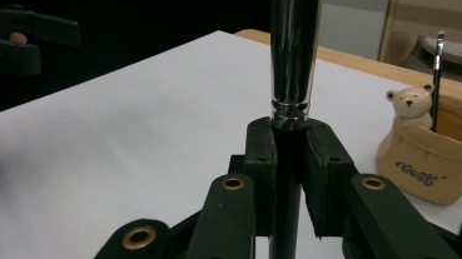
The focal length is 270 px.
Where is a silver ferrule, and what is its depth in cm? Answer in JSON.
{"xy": [297, 76], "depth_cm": 7.1}
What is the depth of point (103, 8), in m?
0.987
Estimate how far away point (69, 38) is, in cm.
28.8
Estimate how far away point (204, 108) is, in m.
0.397
